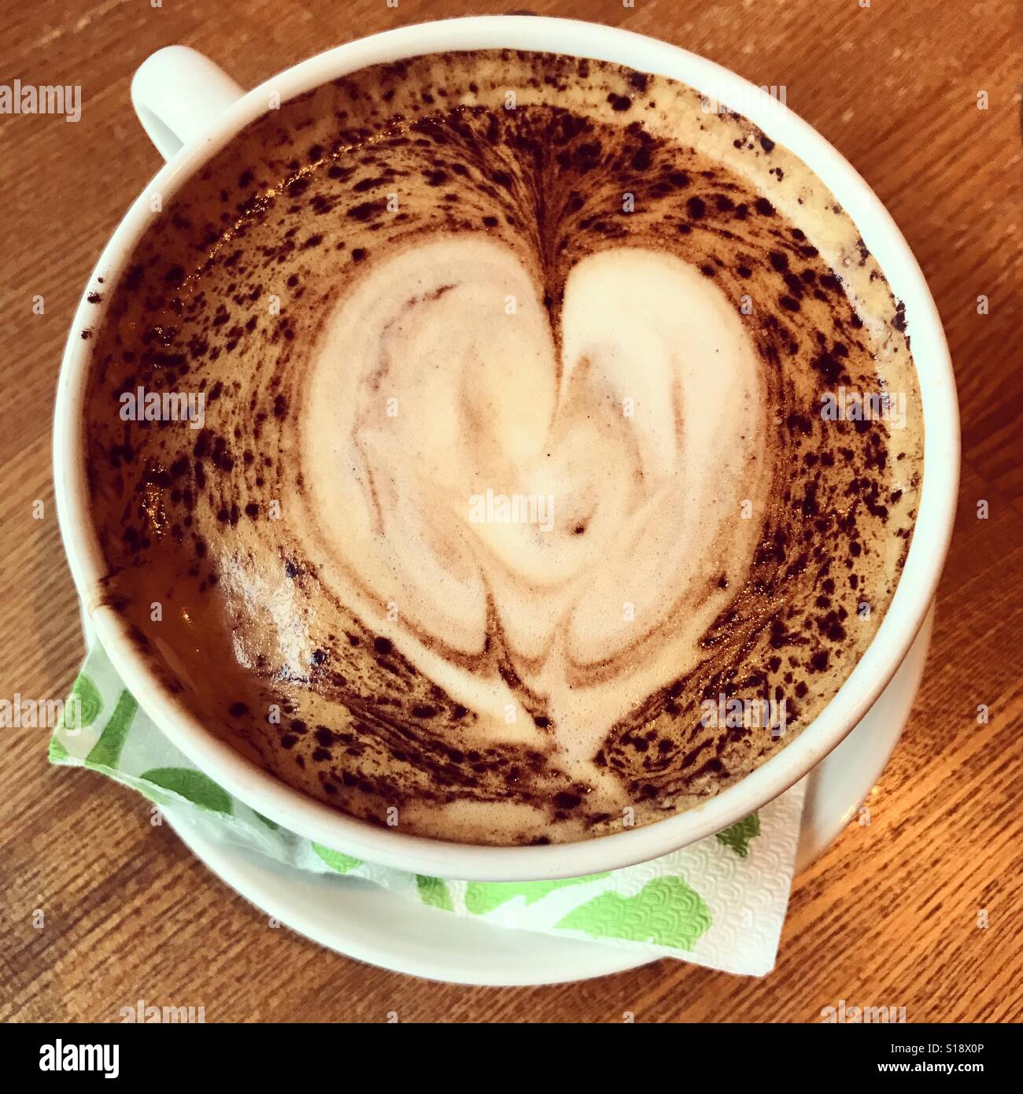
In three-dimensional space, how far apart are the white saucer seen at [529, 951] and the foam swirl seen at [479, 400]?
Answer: 86 millimetres
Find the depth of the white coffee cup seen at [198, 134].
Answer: 209 millimetres
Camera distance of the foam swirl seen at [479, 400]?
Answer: 212 millimetres
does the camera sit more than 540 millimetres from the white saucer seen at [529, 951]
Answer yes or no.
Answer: No
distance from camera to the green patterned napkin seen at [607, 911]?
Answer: 224 millimetres
